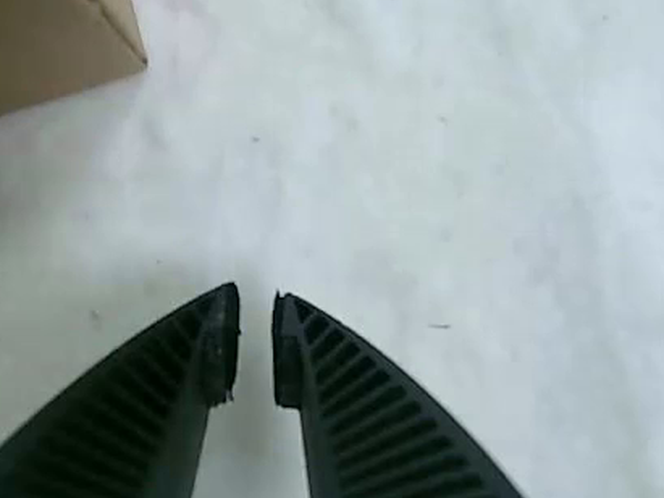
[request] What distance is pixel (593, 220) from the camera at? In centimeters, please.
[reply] I'd say 18.9 cm.
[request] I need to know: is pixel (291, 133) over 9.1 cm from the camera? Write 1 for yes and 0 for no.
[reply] 1
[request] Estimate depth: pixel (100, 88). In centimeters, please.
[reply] 19.5 cm from the camera.
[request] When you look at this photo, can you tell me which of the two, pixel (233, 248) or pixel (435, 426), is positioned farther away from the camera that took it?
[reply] Pixel (233, 248) is further.
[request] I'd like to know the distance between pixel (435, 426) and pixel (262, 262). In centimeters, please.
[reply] approx 9.5 cm
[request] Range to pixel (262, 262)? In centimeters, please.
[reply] It's 19.0 cm away.
